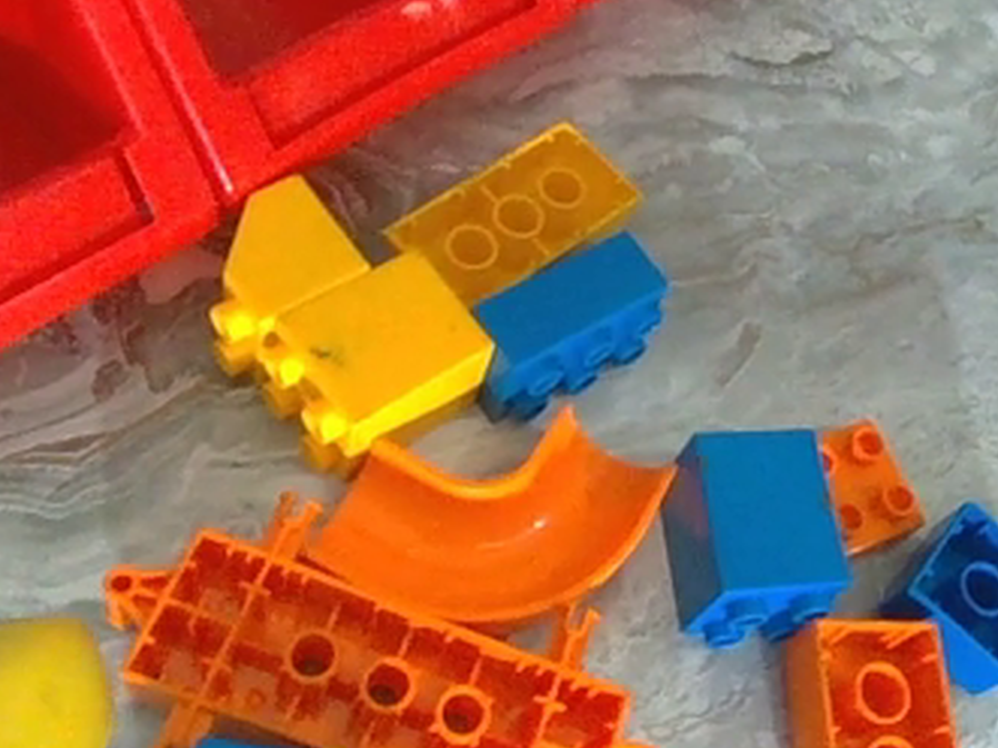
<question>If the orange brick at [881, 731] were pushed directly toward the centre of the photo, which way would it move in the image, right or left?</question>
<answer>Left</answer>
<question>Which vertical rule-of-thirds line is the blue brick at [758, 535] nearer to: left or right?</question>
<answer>Right</answer>
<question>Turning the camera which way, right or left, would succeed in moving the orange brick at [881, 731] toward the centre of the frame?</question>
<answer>Right</answer>
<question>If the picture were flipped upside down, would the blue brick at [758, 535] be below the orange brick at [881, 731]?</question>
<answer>Yes</answer>
